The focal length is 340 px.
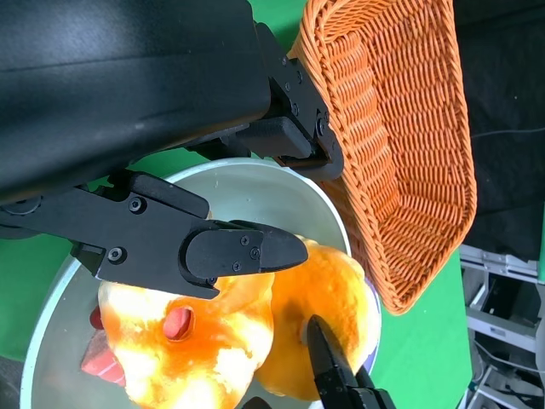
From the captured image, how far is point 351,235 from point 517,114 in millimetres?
616

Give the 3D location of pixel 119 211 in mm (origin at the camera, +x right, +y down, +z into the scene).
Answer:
(-40, 1, 83)

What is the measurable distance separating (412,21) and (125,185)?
345 mm

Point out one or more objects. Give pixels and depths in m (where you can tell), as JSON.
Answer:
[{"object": "empty orange wicker basket", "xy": [400, 144], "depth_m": 0.401}, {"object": "ring bread", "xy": [187, 358]}]

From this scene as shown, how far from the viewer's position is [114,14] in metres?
0.059

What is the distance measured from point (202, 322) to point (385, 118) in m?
0.329

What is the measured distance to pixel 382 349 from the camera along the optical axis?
17.75 inches

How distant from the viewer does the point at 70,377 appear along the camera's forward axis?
0.497 feet

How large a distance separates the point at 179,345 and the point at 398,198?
358mm

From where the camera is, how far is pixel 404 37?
1.118 feet

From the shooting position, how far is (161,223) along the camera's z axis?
9.2cm

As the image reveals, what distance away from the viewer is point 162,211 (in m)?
0.092

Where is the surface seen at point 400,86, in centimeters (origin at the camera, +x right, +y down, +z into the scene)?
(13.5, -13.2, 36.7)

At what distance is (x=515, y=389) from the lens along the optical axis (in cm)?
275.4

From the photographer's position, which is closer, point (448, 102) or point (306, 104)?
point (306, 104)

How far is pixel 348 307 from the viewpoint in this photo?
18.2cm

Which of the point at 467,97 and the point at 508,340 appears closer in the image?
the point at 467,97

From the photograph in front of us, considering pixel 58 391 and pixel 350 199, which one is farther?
pixel 350 199
